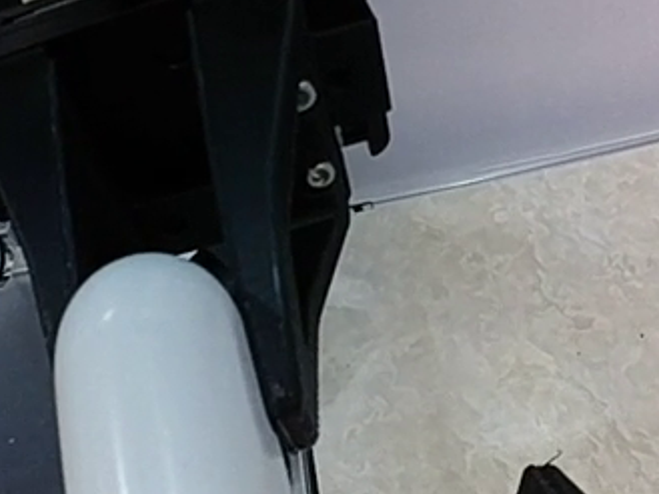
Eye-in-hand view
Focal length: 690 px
Estimate the true distance between the spot at (x=255, y=393) and the spot at (x=329, y=151). Measure in m. No need to be exact. They're about 0.07 m apart.
Tell me how far it is between the spot at (x=113, y=299) and the spot at (x=371, y=19). Measure in m. No need to be exact. Around 0.09 m, point to point.
So which is further, the spot at (x=329, y=151) or the spot at (x=137, y=445)? I think the spot at (x=329, y=151).
What's the length of the vector from the spot at (x=137, y=445) to the spot at (x=383, y=133)? Measure in m. No need to be exact. Roughly 0.12 m.
Range to the spot at (x=383, y=133)? Measure in m. No need to be exact. I'd estimate 0.17 m.
What's the depth to the spot at (x=635, y=97)? Measure in m. No need to be exact. 0.67 m or so.
How do the spot at (x=255, y=393) and the spot at (x=371, y=19) compare, which is closer to the camera? It looks like the spot at (x=255, y=393) is nearer.
In this picture, how far from the camera is the spot at (x=113, y=299)? Measure in m. No need to be exact. I'd say 0.08 m.
